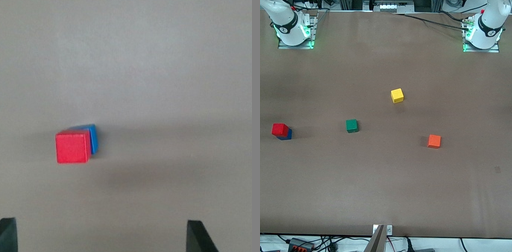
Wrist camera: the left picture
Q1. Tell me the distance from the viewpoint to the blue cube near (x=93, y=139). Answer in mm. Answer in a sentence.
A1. Looking through the camera, the blue cube near (x=93, y=139) is about 527 millimeters away.

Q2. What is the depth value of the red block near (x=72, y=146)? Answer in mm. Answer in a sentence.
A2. The distance from the camera to the red block near (x=72, y=146) is 466 millimeters.

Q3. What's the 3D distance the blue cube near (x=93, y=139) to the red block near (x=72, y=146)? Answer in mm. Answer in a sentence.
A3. The estimated distance from the red block near (x=72, y=146) to the blue cube near (x=93, y=139) is 67 millimeters.

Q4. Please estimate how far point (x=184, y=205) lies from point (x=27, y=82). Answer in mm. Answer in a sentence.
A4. Taking depth into account, point (x=184, y=205) and point (x=27, y=82) are 390 millimeters apart.

